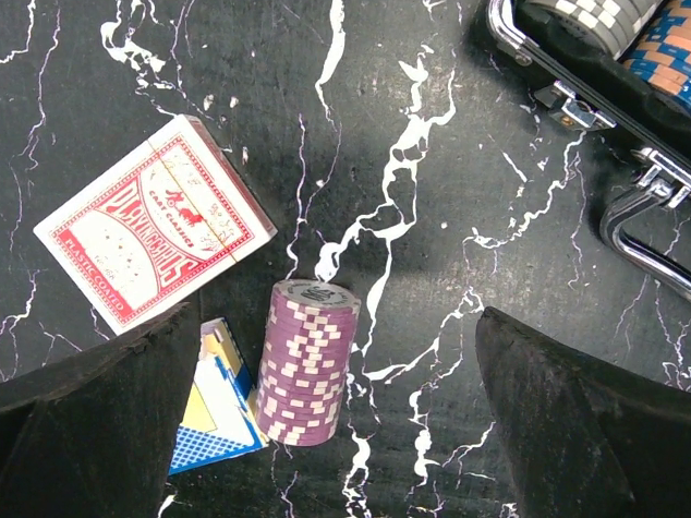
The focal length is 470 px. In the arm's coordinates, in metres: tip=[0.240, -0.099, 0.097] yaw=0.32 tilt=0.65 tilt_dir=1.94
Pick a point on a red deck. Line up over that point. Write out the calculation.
Red deck: pixel (155, 237)
Spot straight below the gripper: (345, 260)
Offset right in the picture ≈ -0.084 m
Offset up in the picture ≈ 0.014 m
Picture right, in the arm's axes = (cos(yaw), sin(yaw)) = (cos(0.32), sin(0.32)) = (0.949, 0.315)
Picture up, in the arm's axes = (-sin(yaw), cos(yaw)) = (-0.315, 0.949)
Move = offset right · picture right + offset up · picture up = -0.084 · (0.949, 0.315) + 0.014 · (-0.315, 0.949) = (-0.084, -0.013) m
New position = tip + move = (0.240, -0.099) + (-0.084, -0.013) = (0.156, -0.112) m
Length of the move = √((-0.084)² + (-0.013)²) = 0.085 m
Lined up already (within 0.02 m)? 0.085 ≥ 0.02, so no
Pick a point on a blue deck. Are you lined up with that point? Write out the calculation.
Blue deck: pixel (211, 414)
Spot straight below the gripper: (345, 260)
Offset right in the picture ≈ -0.063 m
Offset up in the picture ≈ -0.073 m
Picture right, in the arm's axes = (cos(yaw), sin(yaw)) = (cos(0.32), sin(0.32)) = (0.949, 0.315)
Picture up, in the arm's axes = (-sin(yaw), cos(yaw)) = (-0.315, 0.949)
Move = offset right · picture right + offset up · picture up = -0.063 · (0.949, 0.315) + (-0.073) · (-0.315, 0.949) = (-0.037, -0.089) m
New position = tip + move = (0.240, -0.099) + (-0.037, -0.089) = (0.203, -0.188) m
Length of the move = √((-0.037)² + (-0.089)²) = 0.096 m
Lined up (within 0.02 m)? 0.096 ≥ 0.02, so no
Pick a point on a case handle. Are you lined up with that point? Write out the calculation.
Case handle: pixel (662, 267)
Spot straight below the gripper: (345, 260)
Offset right in the picture ≈ 0.145 m
Offset up in the picture ≈ 0.002 m
Picture right, in the arm's axes = (cos(yaw), sin(yaw)) = (cos(0.32), sin(0.32)) = (0.949, 0.315)
Picture up, in the arm's axes = (-sin(yaw), cos(yaw)) = (-0.315, 0.949)
Move = offset right · picture right + offset up · picture up = 0.145 · (0.949, 0.315) + 0.002 · (-0.315, 0.949) = (0.137, 0.048) m
New position = tip + move = (0.240, -0.099) + (0.137, 0.048) = (0.377, -0.051) m
Length of the move = √(0.137² + 0.048²) = 0.145 m
Lined up (within 0.02 m)? 0.145 ≥ 0.02, so no
